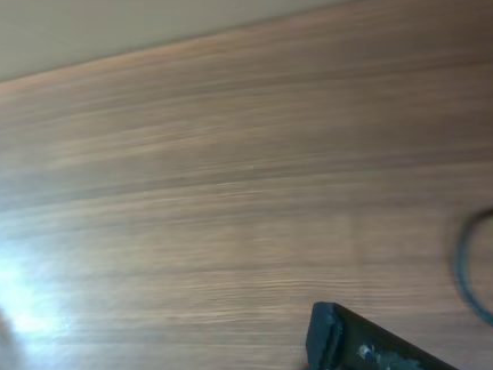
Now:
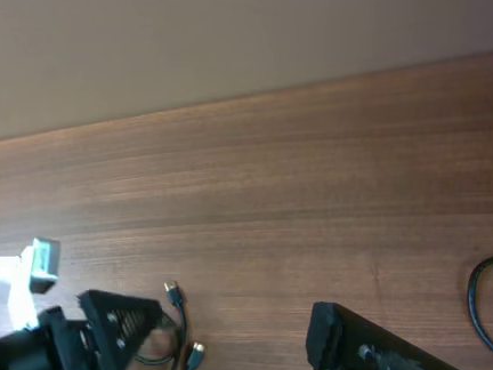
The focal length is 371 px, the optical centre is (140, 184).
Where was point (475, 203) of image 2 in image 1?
[465, 150]
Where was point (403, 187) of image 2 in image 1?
[387, 136]
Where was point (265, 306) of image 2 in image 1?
[236, 281]
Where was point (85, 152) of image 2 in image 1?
[25, 110]
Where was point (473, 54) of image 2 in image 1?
out of view
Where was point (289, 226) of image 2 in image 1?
[261, 187]
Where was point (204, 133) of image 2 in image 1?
[162, 80]
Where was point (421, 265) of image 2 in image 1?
[407, 225]
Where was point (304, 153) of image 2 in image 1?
[276, 100]
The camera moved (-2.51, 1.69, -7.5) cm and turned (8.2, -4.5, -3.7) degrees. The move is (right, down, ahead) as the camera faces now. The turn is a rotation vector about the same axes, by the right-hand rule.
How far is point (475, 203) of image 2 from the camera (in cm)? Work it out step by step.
In image 1: (465, 150)
Lens distortion: too large to triangulate
Depth by eye ≈ 41.5 cm
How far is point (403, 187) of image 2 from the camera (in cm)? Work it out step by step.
In image 1: (387, 136)
Lens distortion: small
With the camera's turn undone = (387, 136) rotated by (-8.2, 4.5, 3.7) degrees = (431, 206)
Parallax in x = 431 - 403 = 28 px
Pixels from centre = 431 - 140 = 291 px
Depth = (focal length · move right - pixels from centre · move ahead) / parallax = (371 · (-2.51) - 291 · (-7.5)) / 28 = (-931.21 - (-2182.5)) / 28 = 1251.29 / 28 = 44.7 cm
